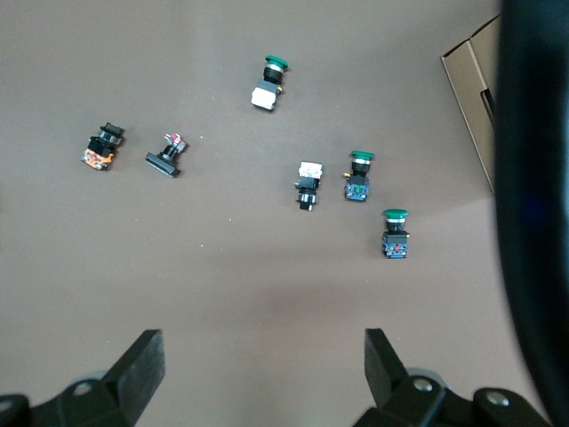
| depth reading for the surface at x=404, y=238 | 22 inches |
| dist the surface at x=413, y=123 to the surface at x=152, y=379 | 21 inches |
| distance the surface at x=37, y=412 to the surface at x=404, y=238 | 20 inches |
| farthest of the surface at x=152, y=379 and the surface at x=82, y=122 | The surface at x=82, y=122 |
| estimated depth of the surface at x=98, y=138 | 22 inches |
